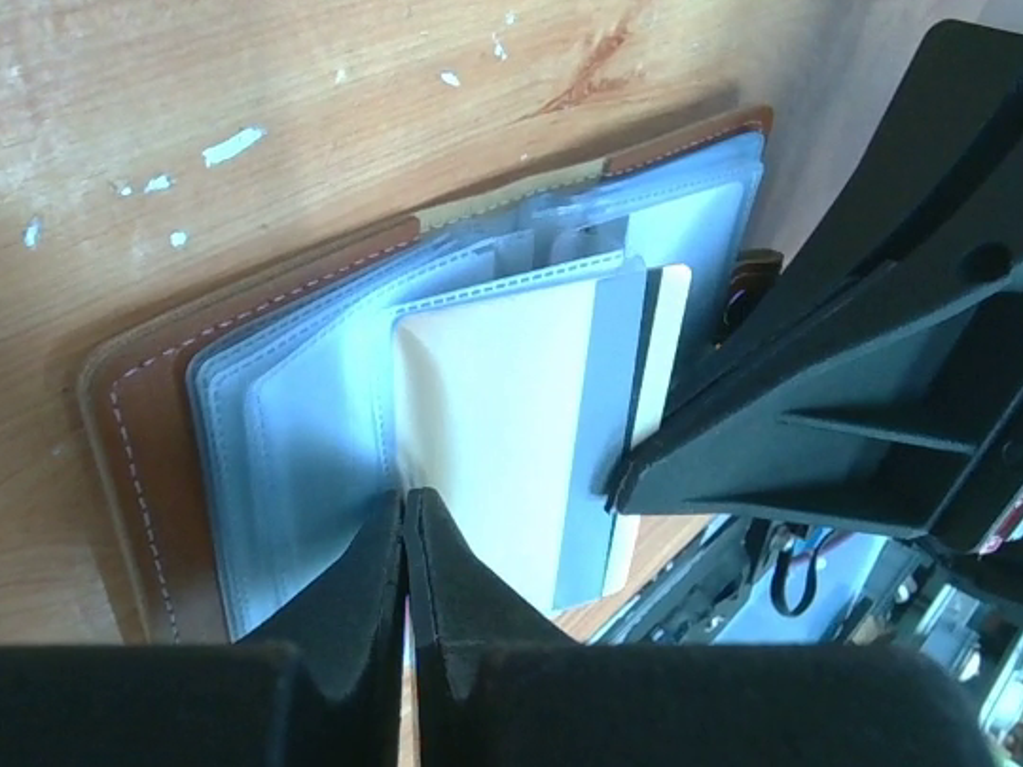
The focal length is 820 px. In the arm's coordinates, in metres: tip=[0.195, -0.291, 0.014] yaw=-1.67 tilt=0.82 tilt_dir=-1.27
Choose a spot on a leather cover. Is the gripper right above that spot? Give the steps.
Leather cover: at (133, 379)
Spot straight below the gripper: (376, 475)
Gap right in the picture ≈ -0.044 m
Gap up in the picture ≈ 0.042 m
Picture right, in the arm's axes = (cos(yaw), sin(yaw)) = (cos(-1.67), sin(-1.67)) = (-0.099, -0.995)
Picture up, in the arm's axes = (-sin(yaw), cos(yaw)) = (0.995, -0.099)
Move = gap right × picture right + gap up × picture up = -0.044 × (-0.099, -0.995) + 0.042 × (0.995, -0.099) = (0.046, 0.040) m
Target = tip + move = (0.195, -0.291) + (0.046, 0.040) = (0.241, -0.251) m
Distance to move = √(0.046² + 0.040²) = 0.061 m
Lined up (within 0.02 m)? 0.061 ≥ 0.02, so no
